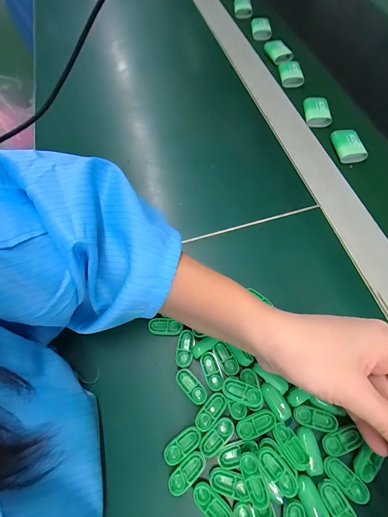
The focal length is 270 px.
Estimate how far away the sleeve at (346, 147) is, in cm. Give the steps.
Opposite edges: (340, 129), (356, 163)
Actual span: about 5.1 cm
Span in the image = sqrt((356 - 340)^2 + (163 - 129)^2) = 38 px
Distance = focal length * actual span / span in the image = 270 * 5.1 / 38 = 36.2 cm
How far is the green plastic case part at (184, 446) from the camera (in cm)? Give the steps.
Opposite edges: (164, 460), (199, 431)
Actual span: about 3.9 cm
Span in the image = sqrt((199 - 164)^2 + (460 - 431)^2) = 45 px
Distance = focal length * actual span / span in the image = 270 * 3.9 / 45 = 23.4 cm
